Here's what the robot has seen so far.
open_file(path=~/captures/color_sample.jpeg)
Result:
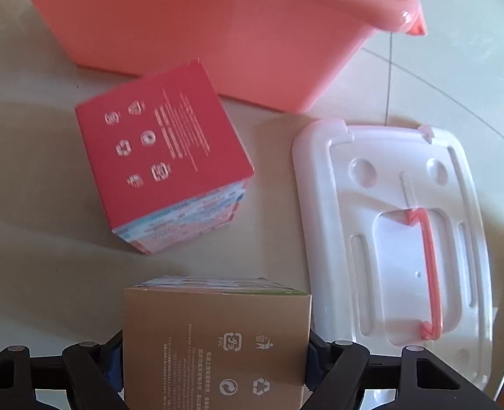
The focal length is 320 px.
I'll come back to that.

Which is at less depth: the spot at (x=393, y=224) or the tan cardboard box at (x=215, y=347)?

tan cardboard box at (x=215, y=347)

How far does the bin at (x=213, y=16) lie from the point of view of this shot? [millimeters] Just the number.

175

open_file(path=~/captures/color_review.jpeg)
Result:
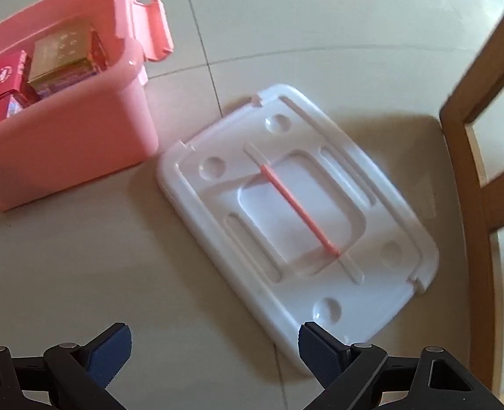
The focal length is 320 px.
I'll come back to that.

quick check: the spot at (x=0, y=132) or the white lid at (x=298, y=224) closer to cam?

spot at (x=0, y=132)

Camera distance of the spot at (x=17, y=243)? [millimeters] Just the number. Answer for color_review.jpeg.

323

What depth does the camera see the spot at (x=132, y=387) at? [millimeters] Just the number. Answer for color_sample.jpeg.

90

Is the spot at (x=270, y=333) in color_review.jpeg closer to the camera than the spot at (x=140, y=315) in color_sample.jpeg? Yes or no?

no

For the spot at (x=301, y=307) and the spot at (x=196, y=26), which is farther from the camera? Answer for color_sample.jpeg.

spot at (x=196, y=26)

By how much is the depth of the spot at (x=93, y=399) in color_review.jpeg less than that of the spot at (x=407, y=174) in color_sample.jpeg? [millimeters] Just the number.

218

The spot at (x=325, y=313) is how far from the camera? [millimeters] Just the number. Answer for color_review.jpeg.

285

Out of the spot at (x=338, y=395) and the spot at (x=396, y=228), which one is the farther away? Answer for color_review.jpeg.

spot at (x=396, y=228)

